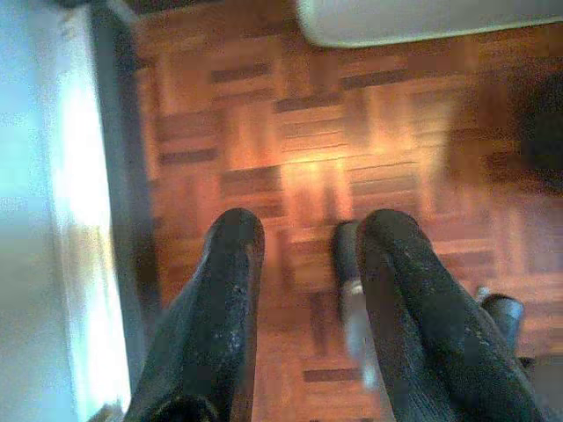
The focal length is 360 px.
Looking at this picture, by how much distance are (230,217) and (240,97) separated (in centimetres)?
63.0

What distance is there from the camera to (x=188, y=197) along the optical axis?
696 millimetres

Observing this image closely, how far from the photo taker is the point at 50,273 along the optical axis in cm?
57.7

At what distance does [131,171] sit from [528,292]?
75.2 cm

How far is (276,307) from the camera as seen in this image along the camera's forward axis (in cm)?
67.9

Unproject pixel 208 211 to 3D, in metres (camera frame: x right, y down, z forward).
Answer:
(-0.147, -0.004, 0.692)

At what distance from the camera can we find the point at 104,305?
62.7cm

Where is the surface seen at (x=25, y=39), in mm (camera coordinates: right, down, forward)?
(-411, -279, 563)

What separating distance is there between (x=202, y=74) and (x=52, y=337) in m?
0.531

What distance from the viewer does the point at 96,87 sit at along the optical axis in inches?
24.25

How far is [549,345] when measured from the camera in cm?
62.2

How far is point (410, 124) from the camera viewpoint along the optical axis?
2.109 ft

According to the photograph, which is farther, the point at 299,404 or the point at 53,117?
the point at 299,404

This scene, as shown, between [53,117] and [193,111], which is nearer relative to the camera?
[53,117]

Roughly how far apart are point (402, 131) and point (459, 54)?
0.169 m

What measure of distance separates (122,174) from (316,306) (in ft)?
1.419

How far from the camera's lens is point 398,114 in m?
0.645

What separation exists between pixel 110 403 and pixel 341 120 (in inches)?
26.36

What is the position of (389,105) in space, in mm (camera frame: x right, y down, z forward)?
(193, -197, 647)

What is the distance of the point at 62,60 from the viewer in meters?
0.614
